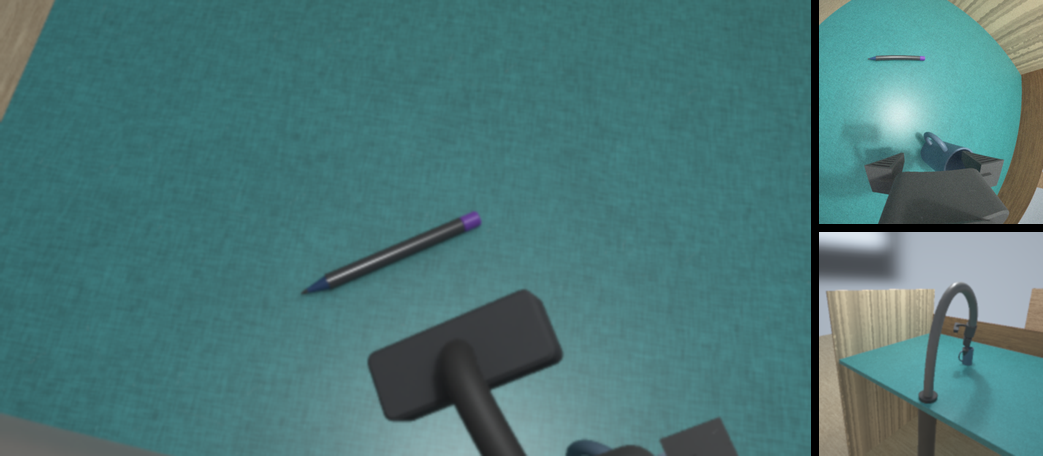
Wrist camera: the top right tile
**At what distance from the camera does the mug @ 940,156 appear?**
Close to 178mm.

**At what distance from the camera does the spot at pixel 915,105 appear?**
Close to 264mm.

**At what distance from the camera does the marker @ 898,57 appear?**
Close to 242mm.

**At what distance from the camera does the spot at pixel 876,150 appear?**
Close to 217mm.

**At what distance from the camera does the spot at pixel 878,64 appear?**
Close to 232mm.

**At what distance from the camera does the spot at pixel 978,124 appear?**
Close to 345mm.

